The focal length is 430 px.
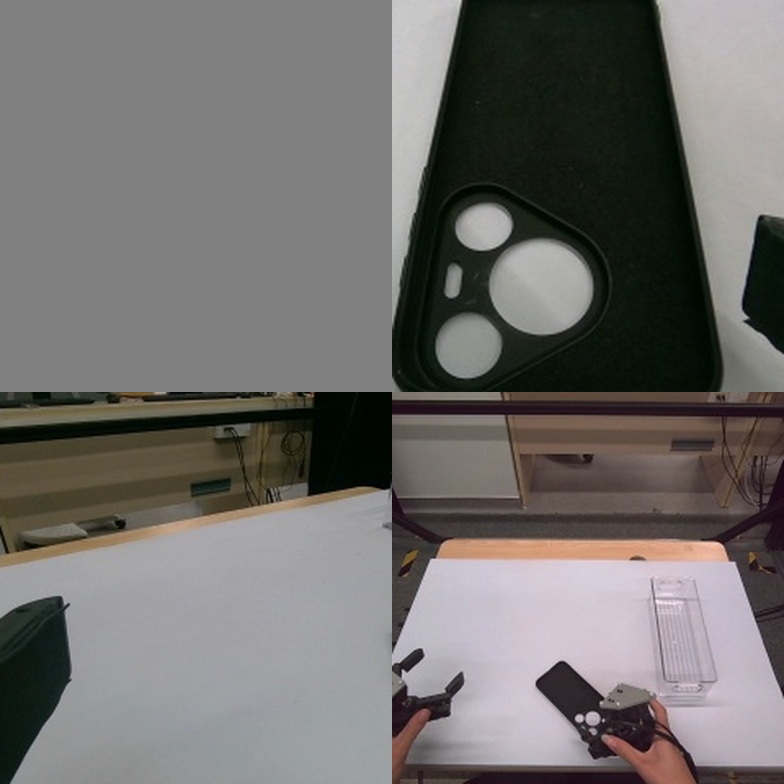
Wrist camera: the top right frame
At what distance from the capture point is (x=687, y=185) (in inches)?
5.49

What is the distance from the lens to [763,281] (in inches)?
3.63

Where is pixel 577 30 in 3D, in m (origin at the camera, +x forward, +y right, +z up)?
(0.181, -0.005, 0.068)

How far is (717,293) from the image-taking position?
12.6 centimetres

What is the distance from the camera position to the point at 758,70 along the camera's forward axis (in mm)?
174

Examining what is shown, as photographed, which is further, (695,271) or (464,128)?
(464,128)

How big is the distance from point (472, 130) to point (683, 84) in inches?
3.12

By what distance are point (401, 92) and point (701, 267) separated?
0.404ft

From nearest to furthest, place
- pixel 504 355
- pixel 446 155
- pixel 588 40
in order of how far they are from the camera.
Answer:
pixel 504 355
pixel 446 155
pixel 588 40

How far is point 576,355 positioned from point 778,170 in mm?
89

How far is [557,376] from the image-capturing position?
10.9 cm

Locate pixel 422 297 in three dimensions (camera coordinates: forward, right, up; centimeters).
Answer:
(11.6, -4.7, -2.9)

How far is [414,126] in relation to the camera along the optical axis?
0.151 m

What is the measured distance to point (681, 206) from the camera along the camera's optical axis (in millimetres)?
139

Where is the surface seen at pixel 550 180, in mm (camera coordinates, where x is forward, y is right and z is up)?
(141, -13, 5)

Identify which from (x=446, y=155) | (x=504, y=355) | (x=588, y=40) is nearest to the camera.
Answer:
(x=504, y=355)

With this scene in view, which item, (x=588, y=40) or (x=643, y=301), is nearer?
(x=643, y=301)

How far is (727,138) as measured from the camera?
0.155 meters

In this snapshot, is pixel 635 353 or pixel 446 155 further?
pixel 446 155

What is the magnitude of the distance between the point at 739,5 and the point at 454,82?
0.404 ft

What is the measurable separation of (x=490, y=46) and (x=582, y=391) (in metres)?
0.133

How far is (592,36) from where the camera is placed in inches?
7.06

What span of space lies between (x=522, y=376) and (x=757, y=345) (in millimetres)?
62
